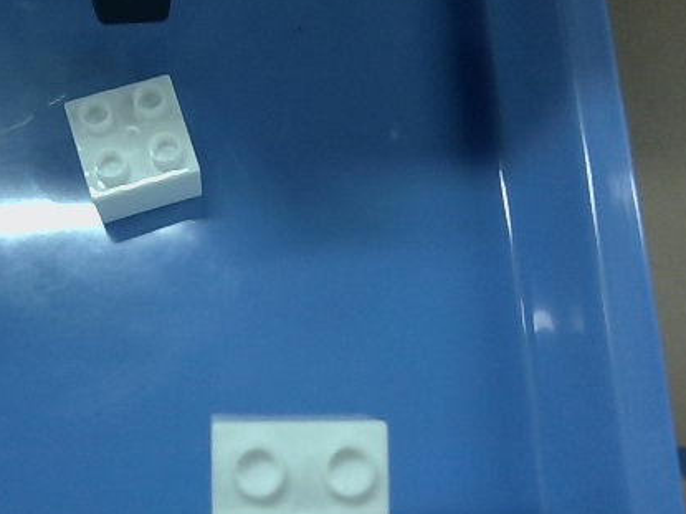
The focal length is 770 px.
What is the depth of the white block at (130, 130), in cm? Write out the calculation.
Real span ≈ 3.5 cm
Edge pixels: (118, 88), (152, 207)
Span in the image = √((152 − 118)² + (207 − 88)²) = 124 px
Distance = focal length × real span ÷ span in the image = 770 × 3.5 ÷ 124 = 21.7 cm
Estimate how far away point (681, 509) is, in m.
0.189
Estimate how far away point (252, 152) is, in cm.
24.0
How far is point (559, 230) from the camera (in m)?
0.219
